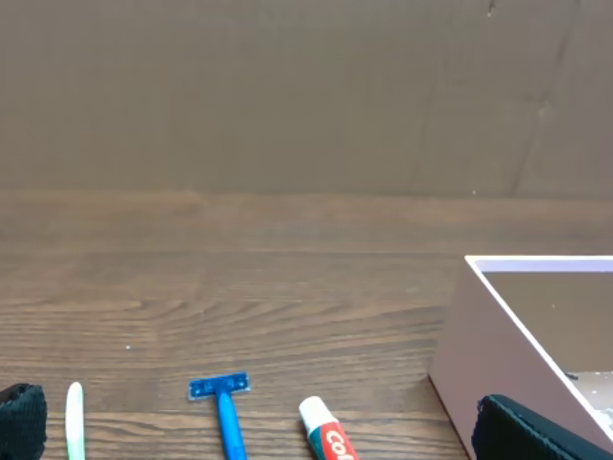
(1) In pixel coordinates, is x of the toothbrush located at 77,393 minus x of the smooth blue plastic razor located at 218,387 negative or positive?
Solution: negative
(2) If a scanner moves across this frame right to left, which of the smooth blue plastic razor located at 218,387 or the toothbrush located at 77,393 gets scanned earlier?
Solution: the smooth blue plastic razor
